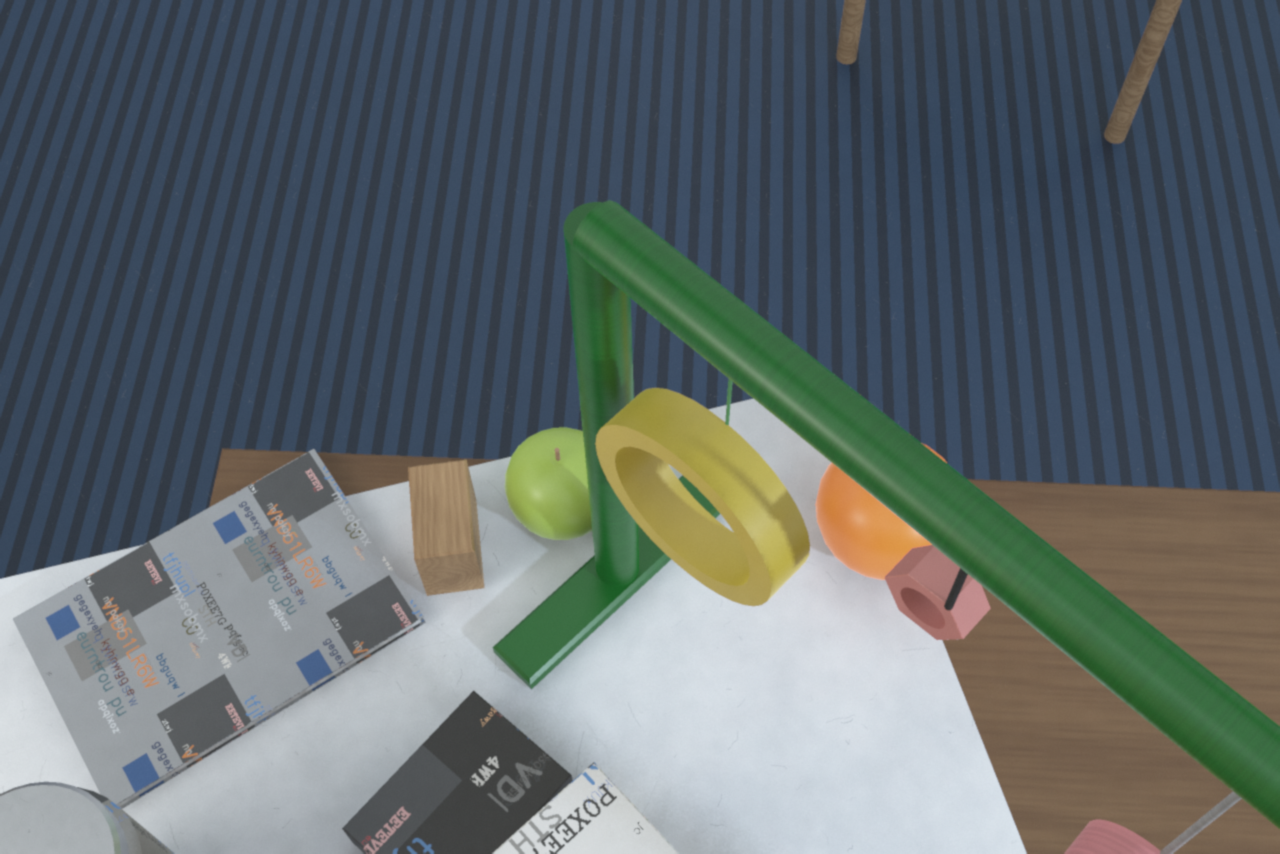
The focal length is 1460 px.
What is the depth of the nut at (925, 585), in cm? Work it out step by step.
Real size ≈ 3.5 cm
Opposite edges: (898, 563), (974, 625)
Apparent size = √((974 − 898)² + (625 − 563)²) = 98 px
Depth = focal length × real size ÷ apparent size = 1460 × 3.5 ÷ 98 = 52.1 cm
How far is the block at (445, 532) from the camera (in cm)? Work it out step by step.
Real size ≈ 7.2 cm
Opposite edges: (439, 463), (451, 592)
Apparent size = √((451 − 439)² + (592 − 463)²) = 130 px
Depth = focal length × real size ÷ apparent size = 1460 × 7.2 ÷ 130 = 80.9 cm
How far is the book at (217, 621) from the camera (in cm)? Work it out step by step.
Real size ≈ 18.6 cm
Opposite edges: (62, 717), (366, 530)
Apparent size = √((366 − 62)² + (717 − 530)²) = 357 px
Depth = focal length × real size ÷ apparent size = 1460 × 18.6 ÷ 357 = 76.1 cm
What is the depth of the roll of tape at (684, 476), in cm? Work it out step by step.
Real size ≈ 9.5 cm
Opposite edges: (620, 412), (788, 579)
Apparent size = √((788 − 620)² + (579 − 412)²) = 237 px
Depth = focal length × real size ÷ apparent size = 1460 × 9.5 ÷ 237 = 58.5 cm
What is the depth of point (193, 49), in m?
2.066
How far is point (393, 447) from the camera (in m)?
1.743
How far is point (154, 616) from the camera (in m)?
0.799
